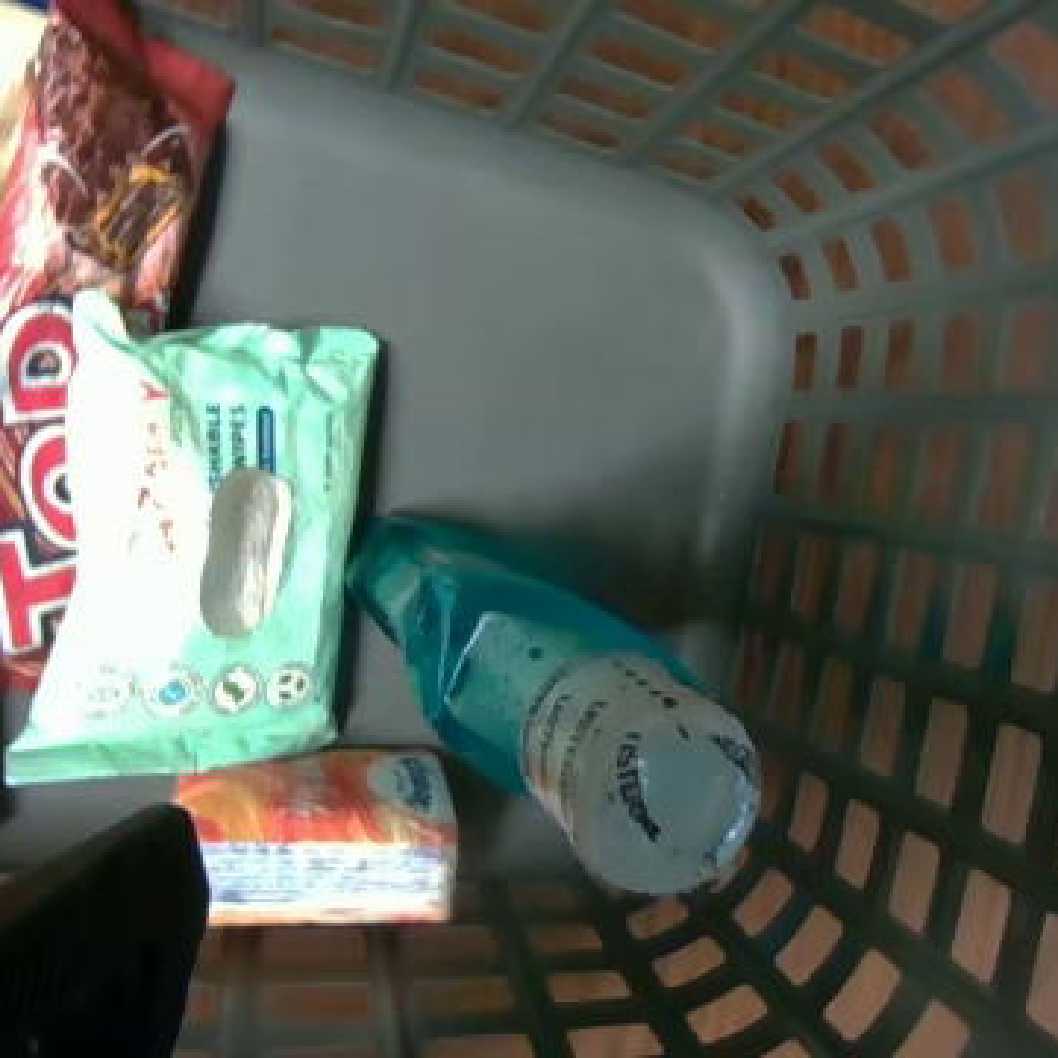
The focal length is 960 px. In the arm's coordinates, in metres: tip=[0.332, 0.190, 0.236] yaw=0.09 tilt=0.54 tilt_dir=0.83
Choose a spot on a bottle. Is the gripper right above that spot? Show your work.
Bottle: at (568, 706)
Going straight down, the gripper lands at: (411, 619)
Offset right in the picture ~ 0.013 m
Offset up in the picture ~ -0.002 m
Picture right, in the arm's axes = (cos(yaw), sin(yaw)) = (cos(0.09), sin(0.09)) = (0.996, 0.090)
Picture up, in the arm's axes = (-sin(yaw), cos(yaw)) = (-0.090, 0.996)
Move = offset right * picture right + offset up * picture up = 0.013 * (0.996, 0.090) + (-0.002) * (-0.090, 0.996) = (0.013, -0.001) m
Goal = tip + move = (0.332, 0.190) + (0.013, -0.001) = (0.345, 0.189) m
Length of the move = sqrt(0.013**2 + (-0.001)**2) = 0.013 m
Lined up (within 0.02 m)? 0.013 < 0.02, so yes
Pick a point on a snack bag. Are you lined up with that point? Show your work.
Snack bag: at (221, 409)
Going straight down, the gripper lands at: (411, 619)
Offset right in the picture ~ -0.040 m
Offset up in the picture ~ 0.048 m
Picture right, in the arm's axes = (cos(yaw), sin(yaw)) = (cos(0.09), sin(0.09)) = (0.996, 0.090)
Picture up, in the arm's axes = (-sin(yaw), cos(yaw)) = (-0.090, 0.996)
Move = offset right * picture right + offset up * picture up = -0.040 * (0.996, 0.090) + 0.048 * (-0.090, 0.996) = (-0.044, 0.044) m
Goal = tip + move = (0.332, 0.190) + (-0.044, 0.044) = (0.288, 0.234) m
Length of the move = sqrt((-0.044)**2 + 0.044**2) = 0.062 m
Lined up (within 0.02 m)? 0.062 >= 0.02, so no
